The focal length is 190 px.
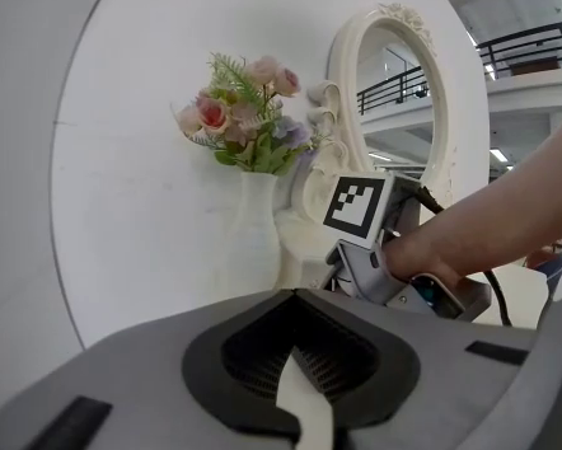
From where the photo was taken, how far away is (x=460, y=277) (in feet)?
0.377

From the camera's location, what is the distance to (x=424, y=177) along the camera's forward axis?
1.829 feet

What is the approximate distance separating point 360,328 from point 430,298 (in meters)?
0.095

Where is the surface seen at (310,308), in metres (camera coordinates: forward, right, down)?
(0.094, 0.014, 0.042)

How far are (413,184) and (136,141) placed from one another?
433 mm

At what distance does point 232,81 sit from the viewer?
0.585 feet

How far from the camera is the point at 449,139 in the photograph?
20.05 inches

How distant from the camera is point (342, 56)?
0.319 meters

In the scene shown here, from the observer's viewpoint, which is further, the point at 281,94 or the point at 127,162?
the point at 127,162

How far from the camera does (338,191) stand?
0.570ft

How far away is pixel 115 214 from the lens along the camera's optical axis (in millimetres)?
311

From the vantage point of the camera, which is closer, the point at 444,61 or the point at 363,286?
the point at 363,286

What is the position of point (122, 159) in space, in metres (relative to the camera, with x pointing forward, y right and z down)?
(0.290, -0.299, -0.110)

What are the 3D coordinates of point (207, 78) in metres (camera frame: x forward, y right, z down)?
(0.292, -0.147, -0.277)

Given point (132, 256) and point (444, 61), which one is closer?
point (132, 256)

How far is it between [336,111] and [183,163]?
333 mm

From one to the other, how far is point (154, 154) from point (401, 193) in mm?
392

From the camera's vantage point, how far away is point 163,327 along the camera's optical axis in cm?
6.9

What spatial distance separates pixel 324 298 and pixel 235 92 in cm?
22.7

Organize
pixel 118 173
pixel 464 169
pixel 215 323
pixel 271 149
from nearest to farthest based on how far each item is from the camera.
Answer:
pixel 215 323, pixel 271 149, pixel 118 173, pixel 464 169

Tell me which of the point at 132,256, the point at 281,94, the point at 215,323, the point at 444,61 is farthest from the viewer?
the point at 444,61

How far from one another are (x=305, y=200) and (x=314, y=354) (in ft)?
1.033

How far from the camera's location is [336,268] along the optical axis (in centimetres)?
17.1
